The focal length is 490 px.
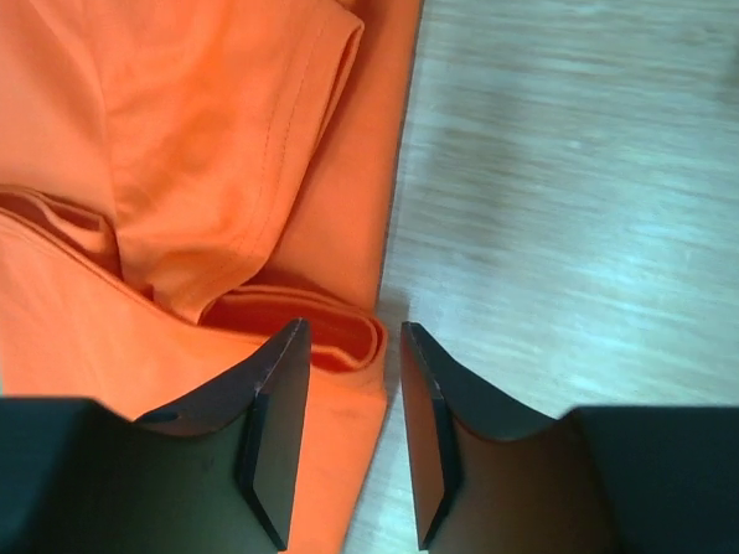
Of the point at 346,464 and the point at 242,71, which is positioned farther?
the point at 346,464

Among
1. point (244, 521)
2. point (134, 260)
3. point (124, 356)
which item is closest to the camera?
point (244, 521)

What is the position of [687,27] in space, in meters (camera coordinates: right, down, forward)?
(0.094, -0.074, 0.142)

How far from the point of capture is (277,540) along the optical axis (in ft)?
0.316

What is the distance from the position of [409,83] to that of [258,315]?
0.110 meters

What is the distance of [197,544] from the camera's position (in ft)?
0.199

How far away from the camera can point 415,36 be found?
166 mm

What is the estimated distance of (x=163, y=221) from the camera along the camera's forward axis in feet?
0.686

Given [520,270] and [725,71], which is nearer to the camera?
[725,71]

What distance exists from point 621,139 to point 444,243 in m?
0.070

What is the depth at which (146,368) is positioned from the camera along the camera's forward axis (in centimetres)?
25.1

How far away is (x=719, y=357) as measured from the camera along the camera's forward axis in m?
0.172

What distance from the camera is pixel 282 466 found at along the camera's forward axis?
3.94 inches

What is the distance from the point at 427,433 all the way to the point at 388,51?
0.131 meters

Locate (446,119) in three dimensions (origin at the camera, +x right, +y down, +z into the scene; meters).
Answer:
(0.028, -0.056, 0.173)

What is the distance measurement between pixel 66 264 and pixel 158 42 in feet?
0.398

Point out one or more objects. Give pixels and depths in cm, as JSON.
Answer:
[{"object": "orange shirt", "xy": [186, 123], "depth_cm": 19.5}]

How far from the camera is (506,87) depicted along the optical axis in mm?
163
